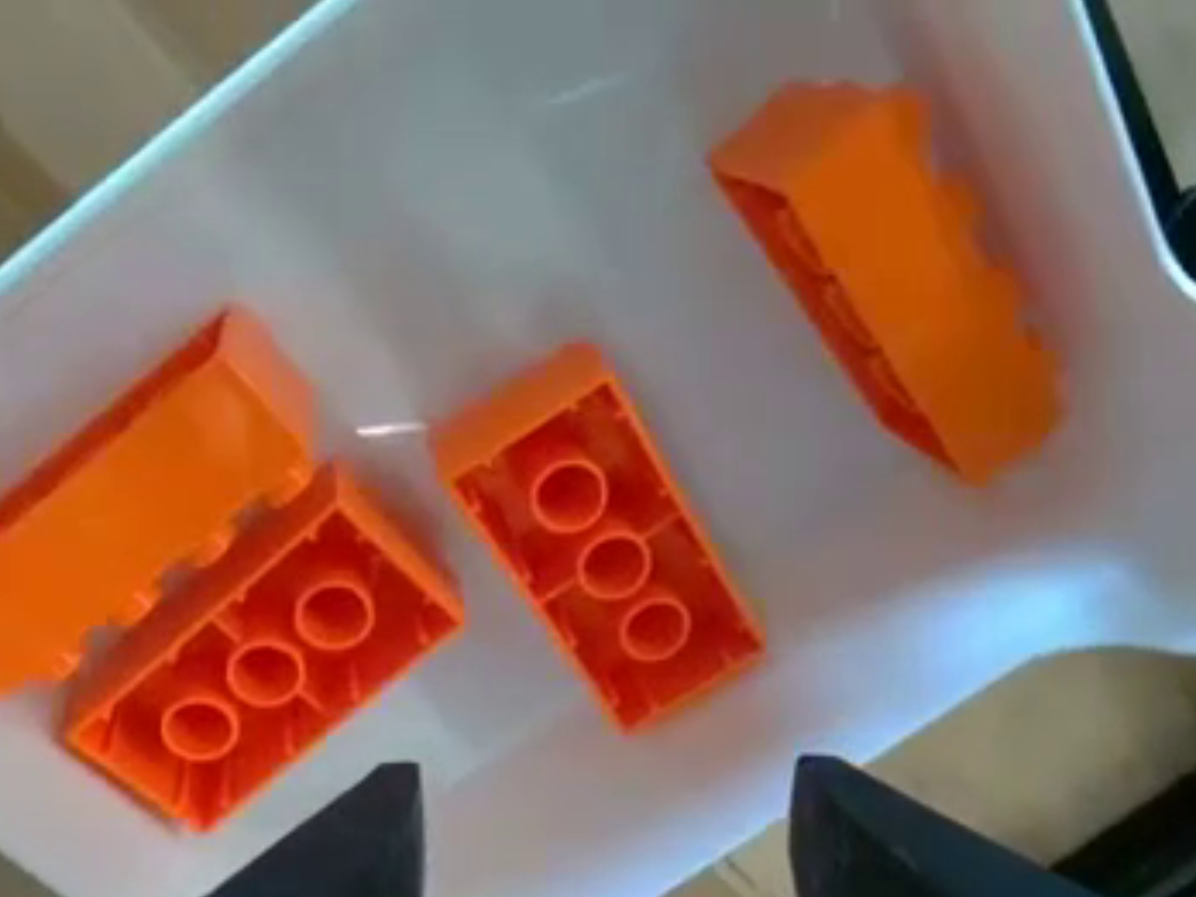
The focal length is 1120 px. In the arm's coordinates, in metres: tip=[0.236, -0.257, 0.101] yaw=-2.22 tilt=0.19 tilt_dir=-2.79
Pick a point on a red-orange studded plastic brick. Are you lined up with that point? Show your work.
Red-orange studded plastic brick: pixel (548, 458)
Where the gripper would land: (496, 497)
Gap right in the picture ≈ 0.008 m
Gap up in the picture ≈ 0.006 m
Picture right, in the arm's axes = (cos(yaw), sin(yaw)) = (cos(-2.22), sin(-2.22)) = (-0.605, -0.797)
Picture up, in the arm's axes = (-sin(yaw), cos(yaw)) = (0.797, -0.605)
Move = gap right × picture right + gap up × picture up = 0.008 × (-0.605, -0.797) + 0.006 × (0.797, -0.605) = (0.000, -0.010) m
Target = tip + move = (0.236, -0.257) + (0.000, -0.010) = (0.236, -0.267) m
Distance to move = √(0.000² + (-0.010)²) = 0.010 m
Lined up (within 0.02 m)? 0.010 < 0.02, so yes
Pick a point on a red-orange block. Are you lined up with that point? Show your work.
Red-orange block: pixel (847, 204)
Where the gripper would land: (496, 497)
Gap right in the picture ≈ 0.050 m
Gap up in the picture ≈ 0.047 m
Picture right, in the arm's axes = (cos(yaw), sin(yaw)) = (cos(-2.22), sin(-2.22)) = (-0.605, -0.797)
Picture up, in the arm's axes = (-sin(yaw), cos(yaw)) = (0.797, -0.605)
Move = gap right × picture right + gap up × picture up = 0.050 × (-0.605, -0.797) + 0.047 × (0.797, -0.605) = (0.007, -0.068) m
Target = tip + move = (0.236, -0.257) + (0.007, -0.068) = (0.243, -0.325) m
Distance to move = √(0.007² + (-0.068)²) = 0.068 m
Lined up (within 0.02 m)? 0.068 ≥ 0.02, so no
